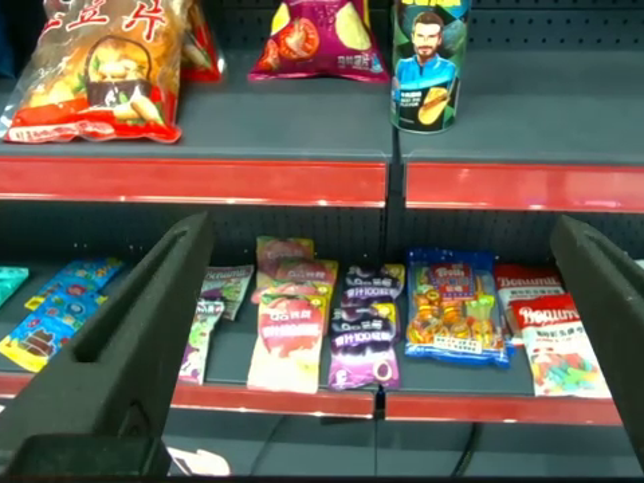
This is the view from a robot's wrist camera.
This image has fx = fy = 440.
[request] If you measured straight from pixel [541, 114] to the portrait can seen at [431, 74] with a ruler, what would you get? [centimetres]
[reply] About 14.1 centimetres
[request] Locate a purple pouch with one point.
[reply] [364, 341]
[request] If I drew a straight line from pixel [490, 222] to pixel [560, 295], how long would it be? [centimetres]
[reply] About 17.7 centimetres
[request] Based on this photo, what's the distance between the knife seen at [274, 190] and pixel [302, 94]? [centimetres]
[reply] Knife not found
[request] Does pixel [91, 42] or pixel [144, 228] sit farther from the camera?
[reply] Pixel [144, 228]
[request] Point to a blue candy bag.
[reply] [456, 309]
